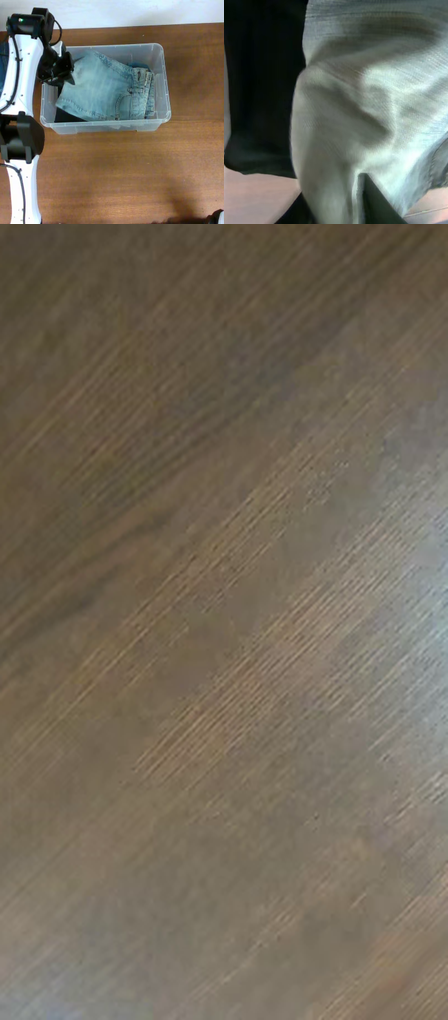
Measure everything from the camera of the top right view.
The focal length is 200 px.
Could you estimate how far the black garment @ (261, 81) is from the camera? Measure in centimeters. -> Somewhere near 18.3 cm.
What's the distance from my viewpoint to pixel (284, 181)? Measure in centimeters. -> About 28.2 cm from the camera.
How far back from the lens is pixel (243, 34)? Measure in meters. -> It's 0.167 m away.
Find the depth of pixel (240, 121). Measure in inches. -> Close to 8.0 in.
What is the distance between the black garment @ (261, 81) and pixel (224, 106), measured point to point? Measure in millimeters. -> Best guess: 43 mm.
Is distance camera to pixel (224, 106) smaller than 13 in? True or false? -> true
